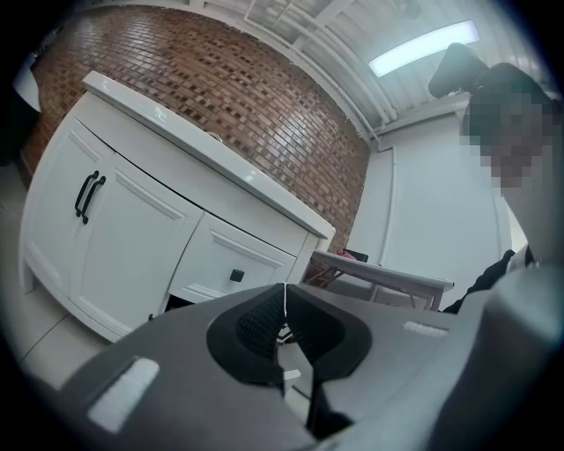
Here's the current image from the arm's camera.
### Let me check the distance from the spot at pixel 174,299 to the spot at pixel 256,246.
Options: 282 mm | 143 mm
282 mm

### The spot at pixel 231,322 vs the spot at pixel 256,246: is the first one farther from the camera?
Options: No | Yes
No

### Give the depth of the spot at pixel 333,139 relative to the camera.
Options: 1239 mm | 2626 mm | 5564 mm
1239 mm

